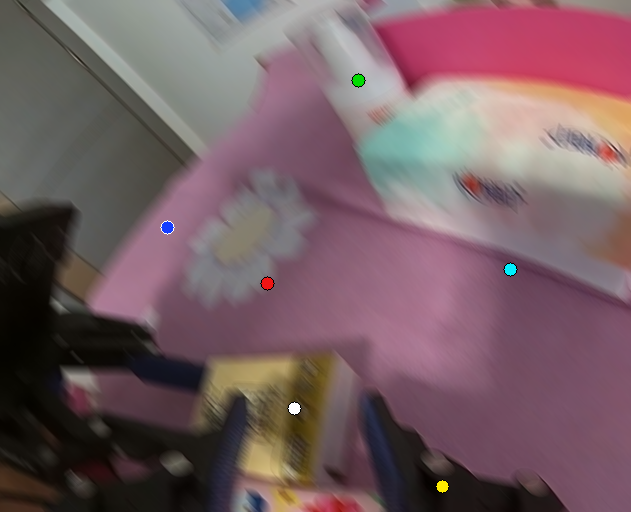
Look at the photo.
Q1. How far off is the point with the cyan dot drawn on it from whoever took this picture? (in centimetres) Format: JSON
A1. {"answer_cm": 13.0}

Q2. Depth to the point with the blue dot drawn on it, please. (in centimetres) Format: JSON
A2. {"answer_cm": 39.0}

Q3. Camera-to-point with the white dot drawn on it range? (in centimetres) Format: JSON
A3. {"answer_cm": 11.4}

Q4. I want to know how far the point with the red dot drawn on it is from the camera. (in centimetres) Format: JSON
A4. {"answer_cm": 21.1}

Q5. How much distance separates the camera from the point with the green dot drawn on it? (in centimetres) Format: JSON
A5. {"answer_cm": 15.5}

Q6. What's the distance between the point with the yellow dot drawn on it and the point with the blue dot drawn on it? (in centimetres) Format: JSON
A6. {"answer_cm": 40.7}

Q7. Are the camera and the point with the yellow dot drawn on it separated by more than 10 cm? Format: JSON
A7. {"answer": false}

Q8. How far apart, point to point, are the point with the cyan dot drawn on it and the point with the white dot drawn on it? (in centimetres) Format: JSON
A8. {"answer_cm": 11.0}

